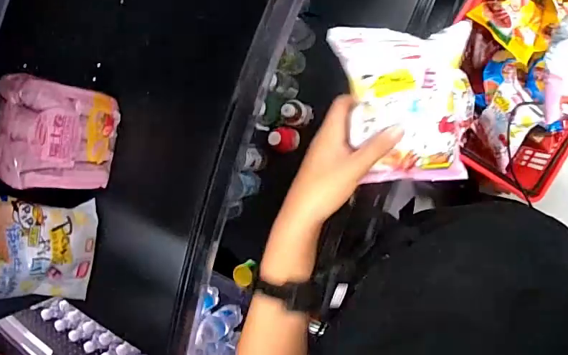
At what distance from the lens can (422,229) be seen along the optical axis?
481 mm

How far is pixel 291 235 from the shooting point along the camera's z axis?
0.42 meters

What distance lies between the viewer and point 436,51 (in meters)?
0.39

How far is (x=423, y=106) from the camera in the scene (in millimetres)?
406

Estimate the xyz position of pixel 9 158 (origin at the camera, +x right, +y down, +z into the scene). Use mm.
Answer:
(-342, -24, 464)

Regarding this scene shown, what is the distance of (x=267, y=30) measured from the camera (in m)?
0.57

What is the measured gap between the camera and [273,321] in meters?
0.41

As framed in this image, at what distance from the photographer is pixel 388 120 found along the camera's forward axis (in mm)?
417

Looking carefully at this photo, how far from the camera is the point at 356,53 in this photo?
1.335 feet

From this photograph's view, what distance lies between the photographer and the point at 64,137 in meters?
0.53
